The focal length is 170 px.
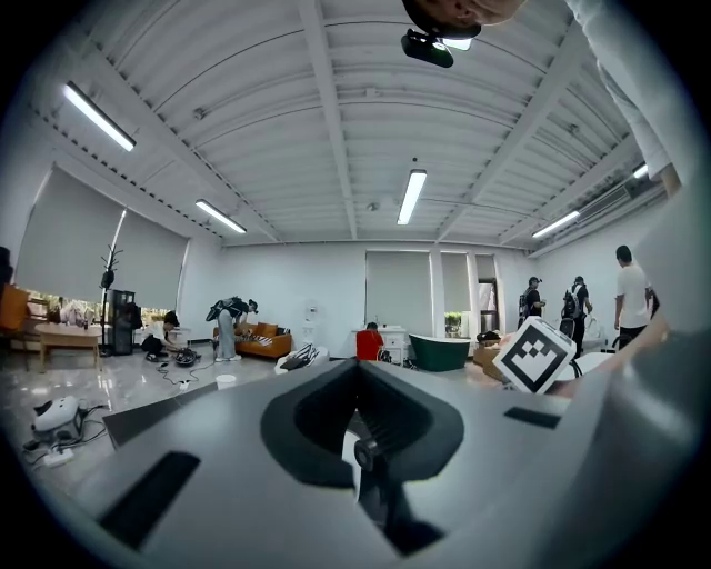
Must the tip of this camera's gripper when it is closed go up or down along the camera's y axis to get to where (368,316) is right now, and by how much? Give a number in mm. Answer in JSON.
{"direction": "down", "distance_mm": 669}

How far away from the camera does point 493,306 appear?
11.475 feet

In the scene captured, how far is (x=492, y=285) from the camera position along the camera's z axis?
3558 millimetres

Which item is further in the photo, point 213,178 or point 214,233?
point 214,233

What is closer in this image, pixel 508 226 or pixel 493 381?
pixel 493 381

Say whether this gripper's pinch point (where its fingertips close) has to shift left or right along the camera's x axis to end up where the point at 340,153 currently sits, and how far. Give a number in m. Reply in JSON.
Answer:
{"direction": "left", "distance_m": 0.158}

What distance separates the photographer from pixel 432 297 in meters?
3.452

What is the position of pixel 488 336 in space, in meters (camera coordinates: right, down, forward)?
(2.456, 1.007, 2.539)

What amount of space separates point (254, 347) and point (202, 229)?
3.168 metres

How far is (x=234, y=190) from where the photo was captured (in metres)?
2.113

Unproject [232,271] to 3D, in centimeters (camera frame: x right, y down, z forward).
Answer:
(-315.2, -25.9, 375.9)

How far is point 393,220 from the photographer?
10.116 feet

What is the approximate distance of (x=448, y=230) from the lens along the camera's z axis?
2945 millimetres

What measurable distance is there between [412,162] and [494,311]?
3.975 meters

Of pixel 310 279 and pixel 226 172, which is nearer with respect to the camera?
pixel 226 172

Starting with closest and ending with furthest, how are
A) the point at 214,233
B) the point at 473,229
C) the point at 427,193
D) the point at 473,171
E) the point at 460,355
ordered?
the point at 473,171, the point at 427,193, the point at 460,355, the point at 473,229, the point at 214,233

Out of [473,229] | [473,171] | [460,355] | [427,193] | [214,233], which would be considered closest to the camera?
[473,171]

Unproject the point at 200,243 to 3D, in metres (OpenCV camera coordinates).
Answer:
(-3.782, -0.927, 3.189)

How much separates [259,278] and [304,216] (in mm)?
1900

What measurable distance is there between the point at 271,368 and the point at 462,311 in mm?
4037

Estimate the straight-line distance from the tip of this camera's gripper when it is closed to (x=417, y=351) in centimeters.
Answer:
316.9

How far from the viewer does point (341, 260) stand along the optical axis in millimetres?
3669

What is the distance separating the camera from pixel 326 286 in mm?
3570

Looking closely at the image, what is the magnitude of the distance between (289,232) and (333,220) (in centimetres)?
122.0

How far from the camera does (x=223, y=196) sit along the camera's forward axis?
1976 mm

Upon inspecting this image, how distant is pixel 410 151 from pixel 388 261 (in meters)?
2.340

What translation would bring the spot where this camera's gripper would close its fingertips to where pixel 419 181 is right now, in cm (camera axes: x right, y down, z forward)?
(69.6, -115.3, 150.4)
